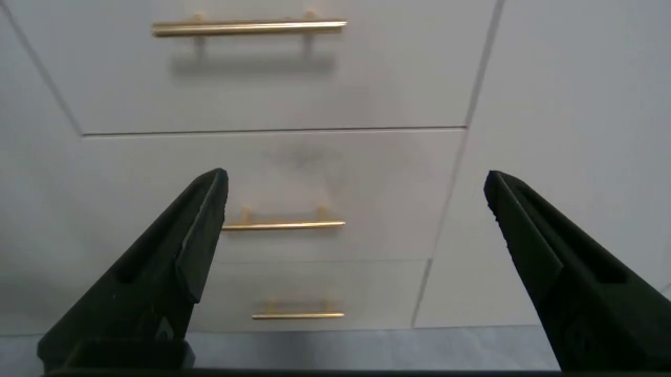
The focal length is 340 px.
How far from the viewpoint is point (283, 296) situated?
570mm

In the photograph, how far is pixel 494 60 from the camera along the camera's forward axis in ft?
0.993

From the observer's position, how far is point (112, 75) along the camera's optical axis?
0.301m

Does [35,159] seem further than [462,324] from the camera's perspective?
No

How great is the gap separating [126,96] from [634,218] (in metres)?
0.624

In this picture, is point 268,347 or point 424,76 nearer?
point 424,76

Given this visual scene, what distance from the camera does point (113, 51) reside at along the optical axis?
0.943 feet

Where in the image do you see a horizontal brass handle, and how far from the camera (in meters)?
(250,26), 0.253 meters

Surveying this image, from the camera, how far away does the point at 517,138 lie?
0.361 meters

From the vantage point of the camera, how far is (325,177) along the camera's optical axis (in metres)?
0.390

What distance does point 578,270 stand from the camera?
78mm

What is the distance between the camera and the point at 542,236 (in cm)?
9.2

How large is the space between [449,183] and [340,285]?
0.253 m

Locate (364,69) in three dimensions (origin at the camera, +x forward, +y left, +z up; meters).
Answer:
(0.306, -0.027, 0.105)

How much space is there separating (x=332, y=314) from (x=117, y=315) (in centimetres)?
53.6

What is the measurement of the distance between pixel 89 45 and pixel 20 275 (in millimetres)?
459

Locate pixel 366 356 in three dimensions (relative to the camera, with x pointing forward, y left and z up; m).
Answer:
(0.711, -0.068, -0.354)

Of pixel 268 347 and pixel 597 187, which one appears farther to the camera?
pixel 268 347
